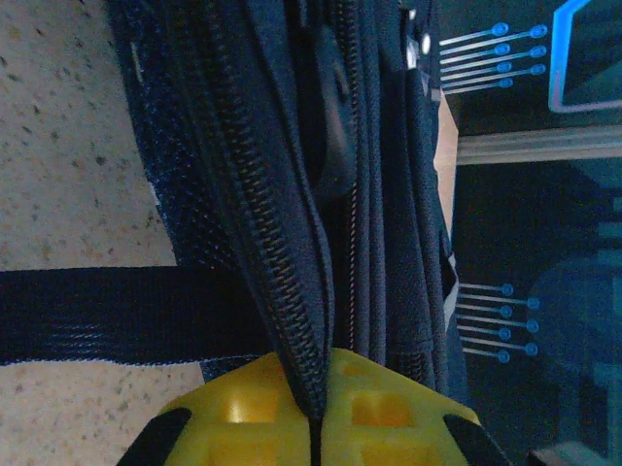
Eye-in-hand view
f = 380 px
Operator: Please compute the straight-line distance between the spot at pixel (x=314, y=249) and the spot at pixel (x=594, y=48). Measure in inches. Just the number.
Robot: 21.7
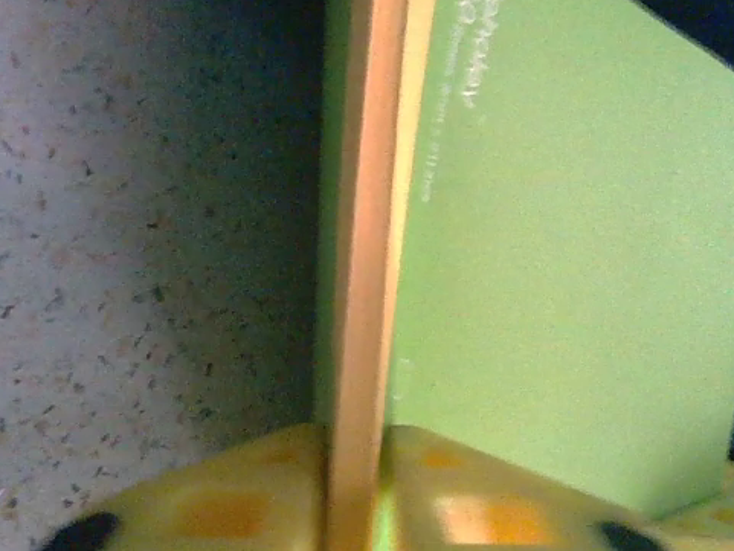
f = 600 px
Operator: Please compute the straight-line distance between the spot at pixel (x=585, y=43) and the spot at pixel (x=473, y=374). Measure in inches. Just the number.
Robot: 2.6
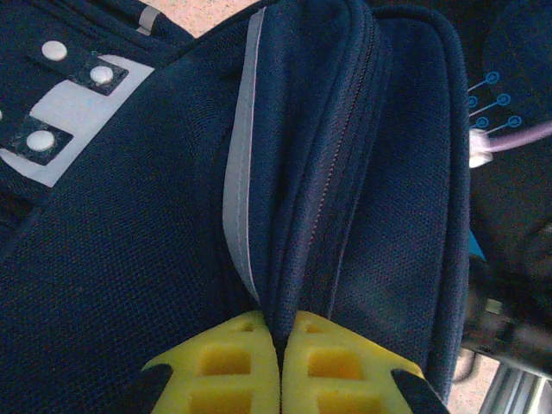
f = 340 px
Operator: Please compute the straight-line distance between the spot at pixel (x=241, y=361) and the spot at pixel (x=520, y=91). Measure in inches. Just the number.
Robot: 22.8
